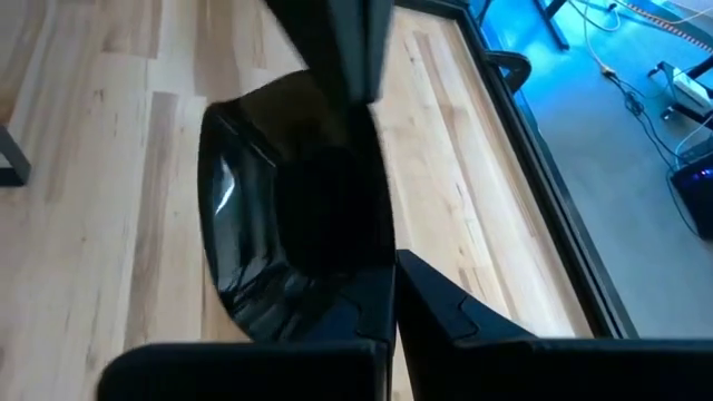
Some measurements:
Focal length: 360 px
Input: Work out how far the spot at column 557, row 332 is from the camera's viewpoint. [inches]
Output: about 13.7 in
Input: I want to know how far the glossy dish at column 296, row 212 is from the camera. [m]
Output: about 0.140 m
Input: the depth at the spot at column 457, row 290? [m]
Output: about 0.077 m
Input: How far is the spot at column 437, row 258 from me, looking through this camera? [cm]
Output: about 34.1 cm
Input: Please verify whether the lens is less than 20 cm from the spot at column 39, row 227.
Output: no
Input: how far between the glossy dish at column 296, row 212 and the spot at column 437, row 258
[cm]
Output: about 22.8 cm
